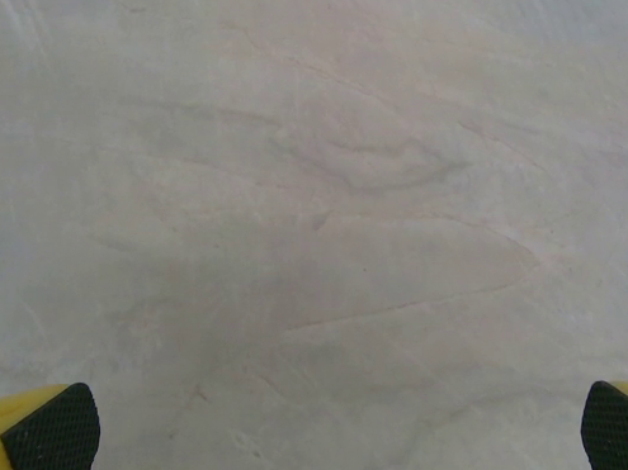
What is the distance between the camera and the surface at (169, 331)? around 19.3 cm
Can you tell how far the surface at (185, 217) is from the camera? around 22.1 cm
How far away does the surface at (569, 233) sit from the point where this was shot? around 23.4 cm
